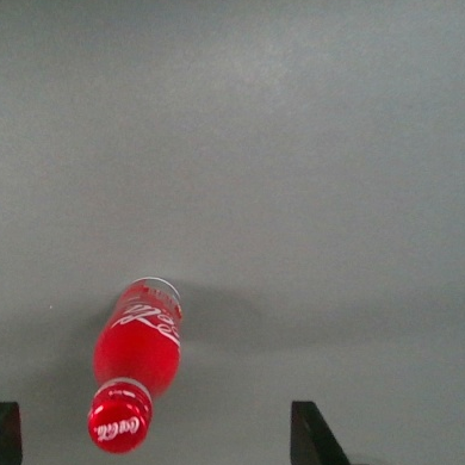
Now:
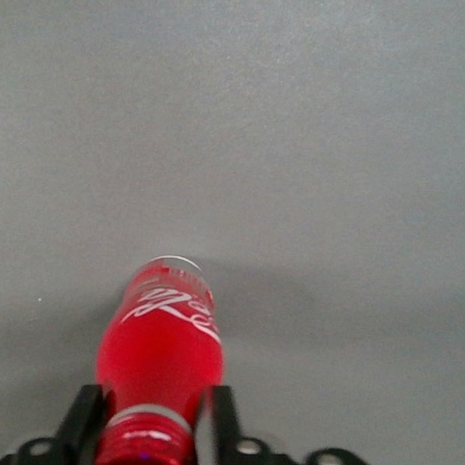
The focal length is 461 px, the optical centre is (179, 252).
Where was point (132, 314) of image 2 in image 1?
[119, 322]
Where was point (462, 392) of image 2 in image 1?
[373, 389]
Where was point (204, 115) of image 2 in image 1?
[180, 172]
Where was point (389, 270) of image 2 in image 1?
[318, 293]
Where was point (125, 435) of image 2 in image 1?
[109, 393]
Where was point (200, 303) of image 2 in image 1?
[167, 316]
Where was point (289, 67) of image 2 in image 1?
[245, 139]
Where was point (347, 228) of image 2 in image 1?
[286, 261]
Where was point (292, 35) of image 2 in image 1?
[248, 116]
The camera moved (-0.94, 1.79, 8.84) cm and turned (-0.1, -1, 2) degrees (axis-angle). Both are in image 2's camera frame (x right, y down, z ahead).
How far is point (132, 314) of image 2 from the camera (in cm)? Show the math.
Match in image 1: (119, 322)
Lens distortion: small
Without the rotation = (119, 322) rotated by (0.1, 1, -2) degrees = (130, 323)
Parallax in y = 323 − 314 = 9 px, too small to triangulate
Depth by eye ≈ 17.9 cm
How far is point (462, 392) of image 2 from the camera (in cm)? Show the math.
Match in image 1: (373, 389)
Lens distortion: small
Without the rotation = (373, 389) rotated by (0.1, 1, -2) degrees = (387, 382)
Parallax in x = 387 − 462 = -75 px
Pixels from centre = 387 − 179 = 208 px
Depth = (focal length × move right − pixels from centre × move ahead) ÷ parallax = (461 × (-0.94) − 208 × 8.84) ÷ (-75) = (-433.34 − 1838.72) ÷ (-75) = -2272.06 ÷ (-75) = 30.3 cm
